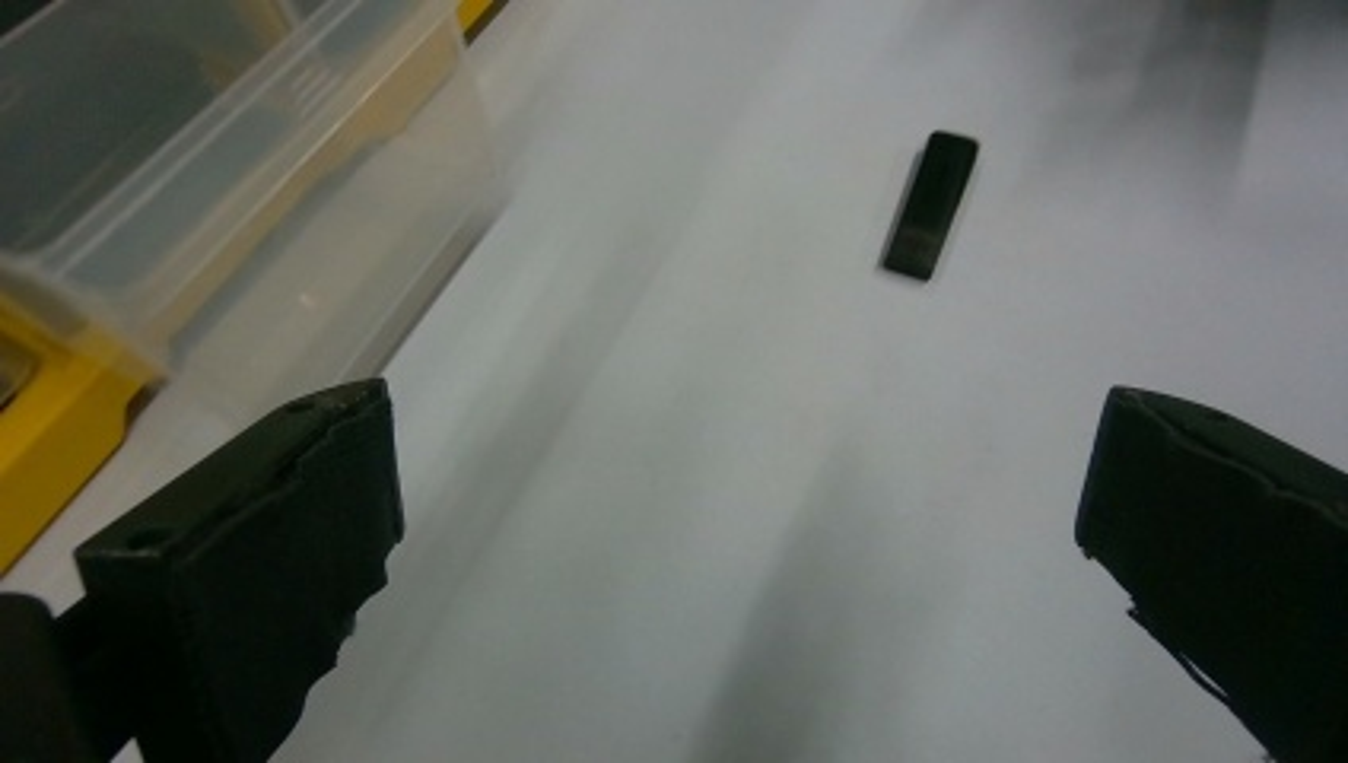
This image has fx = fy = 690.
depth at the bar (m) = 0.232
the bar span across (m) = 0.018
